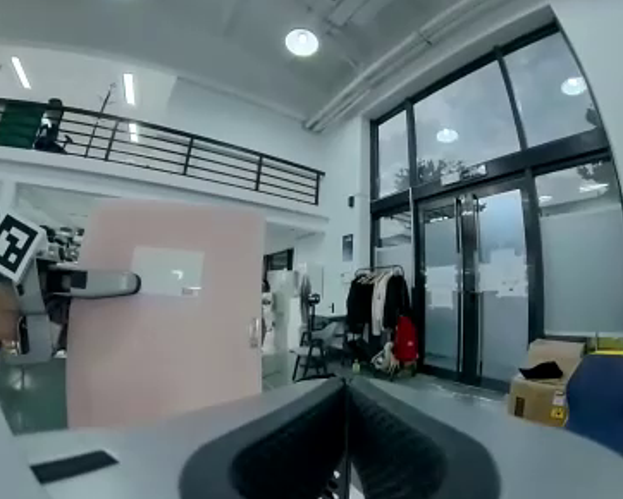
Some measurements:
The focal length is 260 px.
Question: the spot at (412, 372) or the spot at (372, 105) nearer to camera
Answer: The spot at (412, 372)

Question: am i right that the spot at (241, 288) is further from camera than the spot at (417, 283)
Answer: No

Question: Distance from the spot at (241, 288) to the spot at (372, 105)?
Answer: About 502 cm

Question: Who is nearer to the camera, the spot at (183, 281) or the spot at (420, 281)?
Answer: The spot at (183, 281)

Question: Checking: how far is the spot at (157, 104) from my camera right now?
Answer: About 452 cm

Question: Distance from the spot at (183, 281) to the spot at (412, 372)?
Answer: About 365 cm

Question: Give an estimate of the distance between the spot at (157, 104) and the spot at (420, 281).
Answer: About 581 cm

